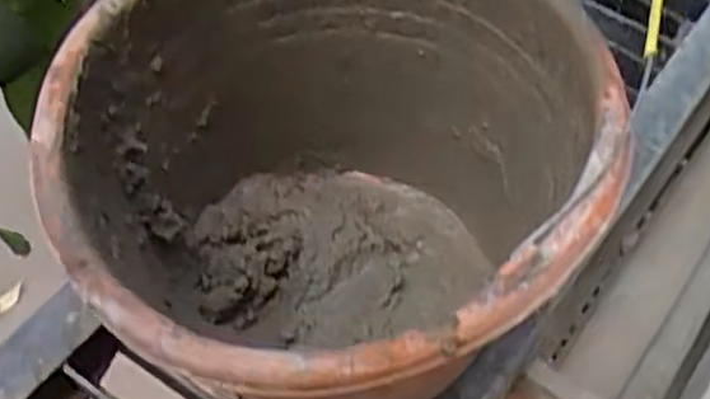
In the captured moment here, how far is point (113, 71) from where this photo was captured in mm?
465

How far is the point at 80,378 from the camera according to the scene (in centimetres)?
55.3

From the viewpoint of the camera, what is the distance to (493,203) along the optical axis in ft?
1.992

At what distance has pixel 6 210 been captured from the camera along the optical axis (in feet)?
3.237

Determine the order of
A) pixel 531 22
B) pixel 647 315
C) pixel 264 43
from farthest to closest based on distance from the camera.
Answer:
pixel 647 315 → pixel 264 43 → pixel 531 22

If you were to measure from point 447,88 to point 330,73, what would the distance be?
0.077 m

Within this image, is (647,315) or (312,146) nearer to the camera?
(312,146)

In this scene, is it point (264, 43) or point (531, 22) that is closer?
point (531, 22)

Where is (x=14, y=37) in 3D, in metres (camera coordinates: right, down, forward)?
(-0.467, -0.223, 1.266)

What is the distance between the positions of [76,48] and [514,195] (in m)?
0.291

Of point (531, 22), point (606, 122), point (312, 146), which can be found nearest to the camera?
point (606, 122)

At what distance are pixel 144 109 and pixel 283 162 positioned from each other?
0.613 feet

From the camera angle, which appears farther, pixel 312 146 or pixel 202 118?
pixel 312 146

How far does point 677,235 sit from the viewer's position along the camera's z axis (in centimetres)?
101.1

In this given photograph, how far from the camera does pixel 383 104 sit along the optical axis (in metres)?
0.581

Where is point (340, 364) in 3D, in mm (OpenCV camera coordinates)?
(-5, 63, 337)

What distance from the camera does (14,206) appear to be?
3.210 feet

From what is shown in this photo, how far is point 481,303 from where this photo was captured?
351 millimetres

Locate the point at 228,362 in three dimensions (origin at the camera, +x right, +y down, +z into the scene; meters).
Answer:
(-0.049, 0.064, 0.343)

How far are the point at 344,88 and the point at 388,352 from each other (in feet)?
0.900

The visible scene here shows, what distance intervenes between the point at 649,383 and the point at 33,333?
0.609 metres

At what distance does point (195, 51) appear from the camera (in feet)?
1.989

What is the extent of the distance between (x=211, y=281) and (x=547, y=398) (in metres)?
0.269
